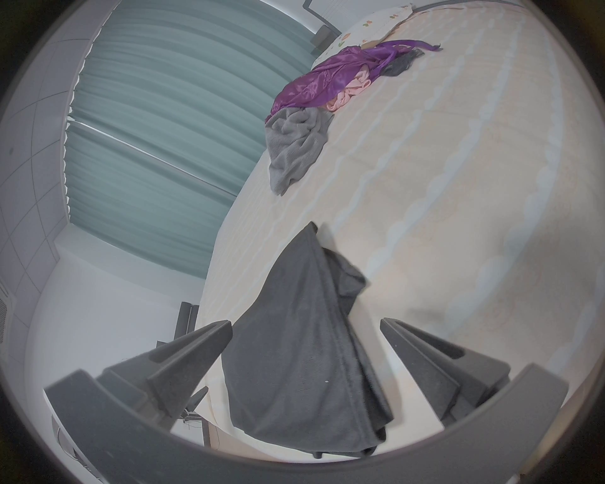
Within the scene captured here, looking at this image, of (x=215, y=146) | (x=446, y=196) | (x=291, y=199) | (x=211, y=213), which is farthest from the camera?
(x=211, y=213)

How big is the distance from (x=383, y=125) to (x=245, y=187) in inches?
42.74

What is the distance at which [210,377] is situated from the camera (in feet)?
1.219

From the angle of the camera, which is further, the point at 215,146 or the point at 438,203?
the point at 215,146

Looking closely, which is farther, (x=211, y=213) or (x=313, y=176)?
(x=211, y=213)

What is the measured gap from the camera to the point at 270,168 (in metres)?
0.384

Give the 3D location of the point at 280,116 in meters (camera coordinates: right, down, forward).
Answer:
(-0.050, -0.285, 0.313)

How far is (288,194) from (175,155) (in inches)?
62.77

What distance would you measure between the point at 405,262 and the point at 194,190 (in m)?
1.891

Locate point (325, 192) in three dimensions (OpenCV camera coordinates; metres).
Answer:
(0.035, -0.075, 0.241)

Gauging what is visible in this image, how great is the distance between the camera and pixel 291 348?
0.157m

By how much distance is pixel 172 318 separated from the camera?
191.8 cm

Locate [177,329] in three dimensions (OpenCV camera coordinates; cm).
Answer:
(-165.5, 115.9, 167.1)

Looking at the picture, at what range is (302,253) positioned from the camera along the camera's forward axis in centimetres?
20.0

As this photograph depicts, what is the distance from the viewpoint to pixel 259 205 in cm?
52.6

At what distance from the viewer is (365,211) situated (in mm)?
168

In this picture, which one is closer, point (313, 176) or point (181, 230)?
point (313, 176)

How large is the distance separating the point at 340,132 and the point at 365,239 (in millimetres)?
244

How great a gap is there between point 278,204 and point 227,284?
1.059 ft

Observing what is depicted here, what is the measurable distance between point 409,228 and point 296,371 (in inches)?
6.77

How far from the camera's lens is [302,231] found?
0.215m

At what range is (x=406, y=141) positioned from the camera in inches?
5.80

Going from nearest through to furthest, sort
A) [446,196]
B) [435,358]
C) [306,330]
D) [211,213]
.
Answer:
[435,358] → [446,196] → [306,330] → [211,213]
